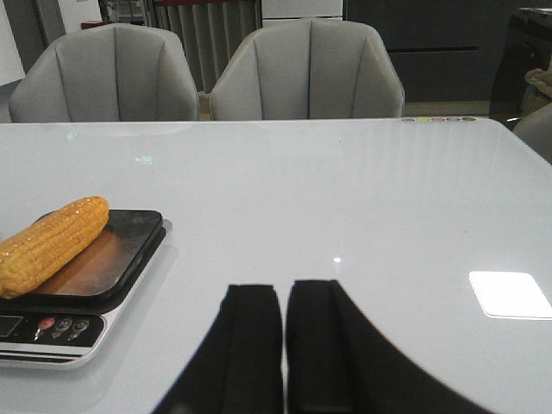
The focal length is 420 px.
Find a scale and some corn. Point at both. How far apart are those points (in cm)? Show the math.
Scale: pixel (54, 327), depth ≈ 33.2 cm
Corn: pixel (39, 250), depth ≈ 34.8 cm
Gap across the image ≈ 6.1 cm
Depth gap = 34.8 - 33.2 = 1.6 cm
Total distance = √(gap across the image² + depth gap²) = √(6.1² + 1.6²) = 6.3 cm
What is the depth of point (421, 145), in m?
0.711
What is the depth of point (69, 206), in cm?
39.9
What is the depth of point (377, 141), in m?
0.737
